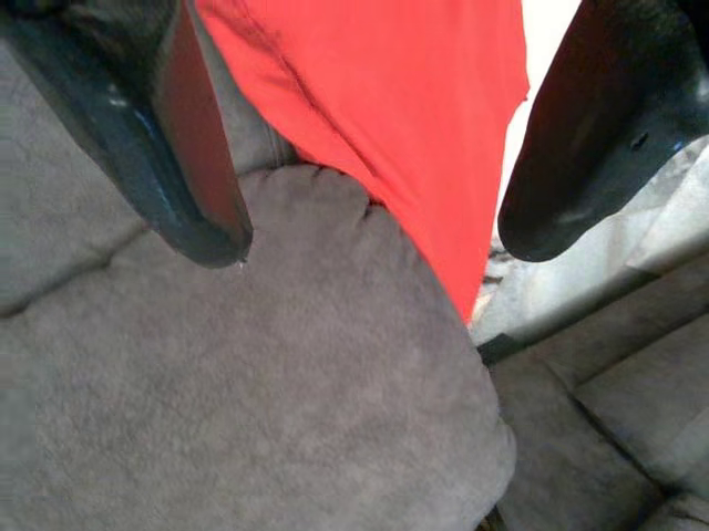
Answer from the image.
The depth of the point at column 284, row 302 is twenty-one centimetres.
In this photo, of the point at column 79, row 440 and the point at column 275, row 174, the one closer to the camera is the point at column 79, row 440.
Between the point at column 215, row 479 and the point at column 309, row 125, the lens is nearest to the point at column 215, row 479.
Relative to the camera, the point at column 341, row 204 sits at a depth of twenty-three centimetres.
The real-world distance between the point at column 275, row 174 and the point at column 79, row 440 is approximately sixteen centimetres.
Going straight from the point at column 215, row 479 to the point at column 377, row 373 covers nine centimetres.
